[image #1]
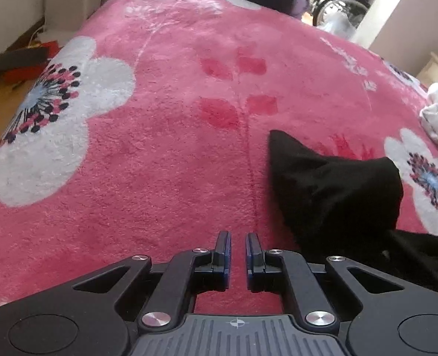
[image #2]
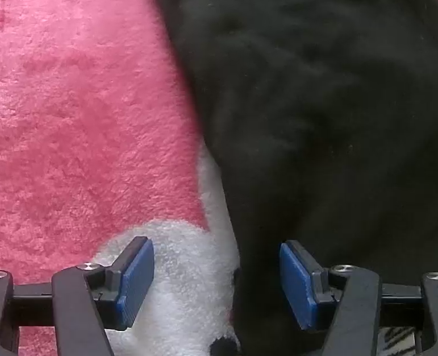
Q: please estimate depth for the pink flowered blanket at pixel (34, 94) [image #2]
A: 19.2cm.
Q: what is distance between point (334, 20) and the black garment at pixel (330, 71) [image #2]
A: 5.3cm.
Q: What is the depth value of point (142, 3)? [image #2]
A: 24.7cm.
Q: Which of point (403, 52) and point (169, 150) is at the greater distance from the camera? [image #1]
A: Point (403, 52).
